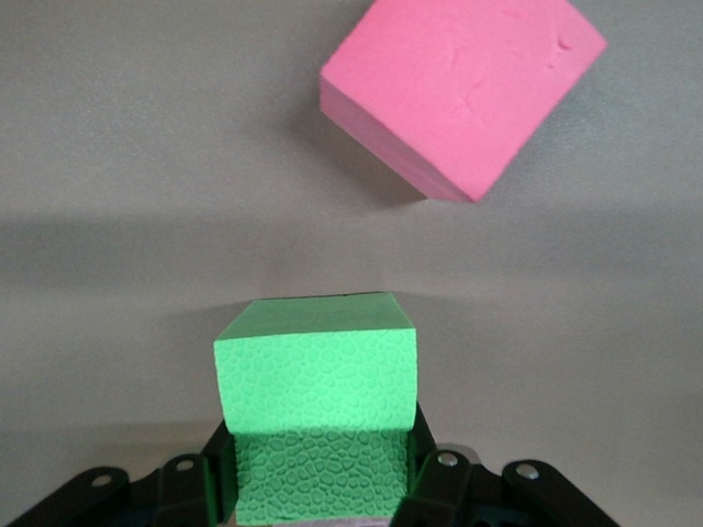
By my estimate, the green block at pixel (316, 404) is 126mm from the camera.
The actual distance between the point at (572, 186) and the green block at pixel (316, 404) is close to 145mm.
Comparing how far the point at (442, 479) and the point at (572, 186) are from the camera, the farther is the point at (572, 186).
